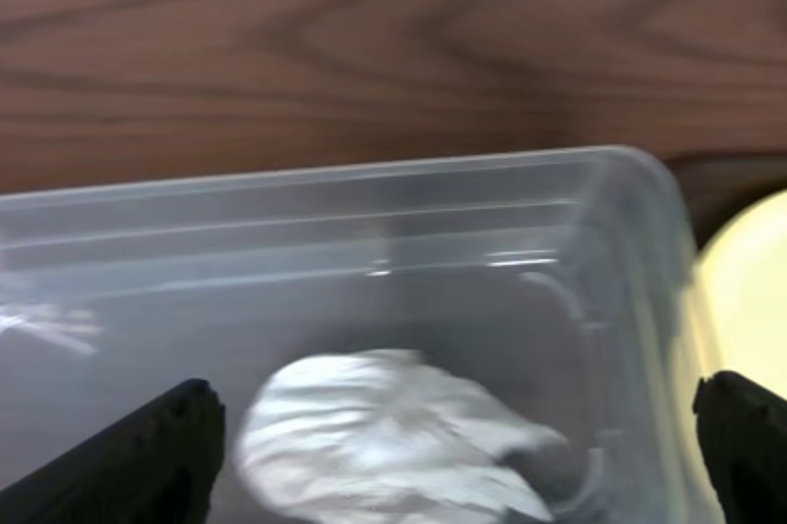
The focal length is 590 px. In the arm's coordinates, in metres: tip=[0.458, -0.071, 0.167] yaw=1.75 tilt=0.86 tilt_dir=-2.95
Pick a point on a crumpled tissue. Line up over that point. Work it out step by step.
Crumpled tissue: at (388, 434)
Spot straight below the gripper: (455, 431)
Offset right in the picture ≈ -0.026 m
Offset up in the picture ≈ -0.001 m
Picture right, in the arm's axes = (cos(yaw), sin(yaw)) = (cos(1.75), sin(1.75)) = (-0.178, 0.984)
Picture up, in the arm's axes = (-sin(yaw), cos(yaw)) = (-0.984, -0.178)
Move = offset right × picture right + offset up × picture up = -0.026 × (-0.178, 0.984) + (-0.001) × (-0.984, -0.178) = (0.006, -0.025) m
Target = tip + move = (0.458, -0.071) + (0.006, -0.025) = (0.464, -0.096) m
Distance to move = √(0.006² + (-0.025)²) = 0.026 m
Lined up to begin with (within 0.02 m)? 0.026 ≥ 0.02, so no
